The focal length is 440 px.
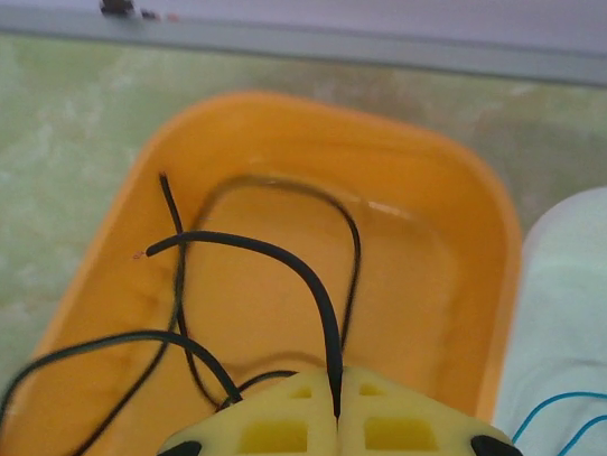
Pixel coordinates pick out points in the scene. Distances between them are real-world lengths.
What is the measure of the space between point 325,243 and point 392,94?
10.5 cm

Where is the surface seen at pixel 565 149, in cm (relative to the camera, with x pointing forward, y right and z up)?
(24.2, 15.1, 4.5)

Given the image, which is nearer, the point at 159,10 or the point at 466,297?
the point at 466,297

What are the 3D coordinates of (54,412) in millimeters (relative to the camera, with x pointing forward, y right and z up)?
(180, -100, -74)

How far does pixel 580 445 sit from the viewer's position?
193 millimetres

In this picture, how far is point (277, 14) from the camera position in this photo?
0.984 feet

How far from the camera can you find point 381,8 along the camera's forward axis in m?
0.278

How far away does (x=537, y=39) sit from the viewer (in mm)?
275

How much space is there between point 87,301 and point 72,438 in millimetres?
62

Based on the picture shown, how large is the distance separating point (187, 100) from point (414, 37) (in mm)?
157

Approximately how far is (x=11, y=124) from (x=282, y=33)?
0.611ft

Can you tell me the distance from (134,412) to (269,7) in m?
0.260

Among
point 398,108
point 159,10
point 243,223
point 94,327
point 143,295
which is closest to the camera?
point 94,327

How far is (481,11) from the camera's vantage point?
0.265m

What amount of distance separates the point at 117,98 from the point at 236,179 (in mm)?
112

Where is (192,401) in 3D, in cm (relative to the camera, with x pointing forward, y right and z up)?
(21.7, -5.4, -8.5)

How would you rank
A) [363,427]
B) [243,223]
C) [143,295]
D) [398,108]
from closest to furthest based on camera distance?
[363,427]
[143,295]
[243,223]
[398,108]

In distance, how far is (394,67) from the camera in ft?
0.915

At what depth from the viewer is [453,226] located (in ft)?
0.672

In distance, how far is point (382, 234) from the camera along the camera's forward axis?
9.02 inches

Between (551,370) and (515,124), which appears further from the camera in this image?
(515,124)

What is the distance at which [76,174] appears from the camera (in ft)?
0.883
